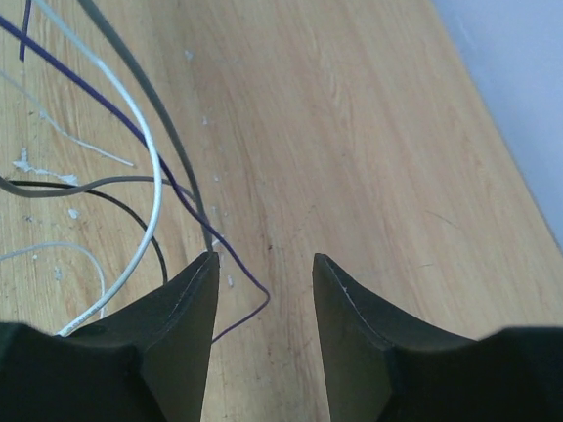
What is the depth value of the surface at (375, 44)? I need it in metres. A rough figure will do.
I'd estimate 0.46 metres.
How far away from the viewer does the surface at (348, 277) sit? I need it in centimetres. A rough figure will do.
About 11 centimetres from the camera.
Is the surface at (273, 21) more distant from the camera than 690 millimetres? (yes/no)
No
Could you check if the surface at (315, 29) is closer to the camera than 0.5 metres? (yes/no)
Yes
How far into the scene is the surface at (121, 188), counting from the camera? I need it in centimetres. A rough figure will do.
It's 26 centimetres away.
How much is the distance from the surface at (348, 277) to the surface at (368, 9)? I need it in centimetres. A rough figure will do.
Close to 47 centimetres.
